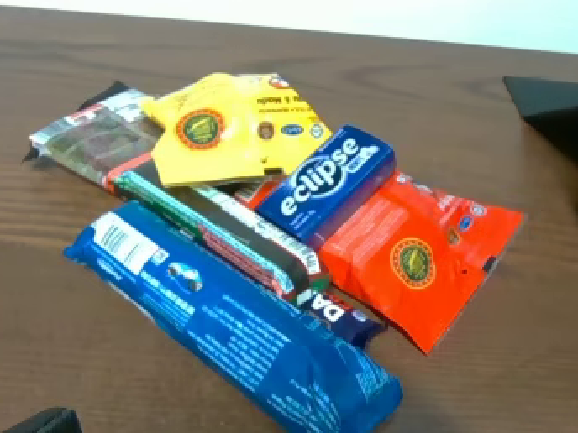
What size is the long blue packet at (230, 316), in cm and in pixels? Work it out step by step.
Real span ≈ 16.4 cm
Edge pixels: (106, 215), (370, 430)
Span in the image = sqrt((370 - 106)^2 + (430 - 215)^2) = 340 px
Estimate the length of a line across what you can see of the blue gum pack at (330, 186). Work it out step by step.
Real span ≈ 3.9 cm
Edge pixels: (305, 161), (354, 210)
Span in the image = sqrt((354 - 305)^2 + (210 - 161)^2) = 69 px
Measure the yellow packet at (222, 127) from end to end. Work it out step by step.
Real span ≈ 9.3 cm
Edge pixels: (160, 137), (315, 113)
Span in the image = sqrt((315 - 160)^2 + (137 - 113)^2) = 157 px
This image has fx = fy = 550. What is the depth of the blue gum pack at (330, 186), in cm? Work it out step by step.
Depth = focal length * real span / span in the image = 550 * 3.9 / 69 = 31.1 cm
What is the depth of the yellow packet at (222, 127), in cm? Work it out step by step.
Depth = focal length * real span / span in the image = 550 * 9.3 / 157 = 32.6 cm
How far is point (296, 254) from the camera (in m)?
0.278
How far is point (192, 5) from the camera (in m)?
0.587
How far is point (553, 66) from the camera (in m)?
0.570
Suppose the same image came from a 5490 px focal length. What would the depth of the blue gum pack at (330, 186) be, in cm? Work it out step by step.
Depth = focal length * real span / span in the image = 5490 * 3.9 / 69 = 310.3 cm
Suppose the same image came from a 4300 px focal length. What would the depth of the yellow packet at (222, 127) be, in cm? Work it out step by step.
Depth = focal length * real span / span in the image = 4300 * 9.3 / 157 = 254.7 cm
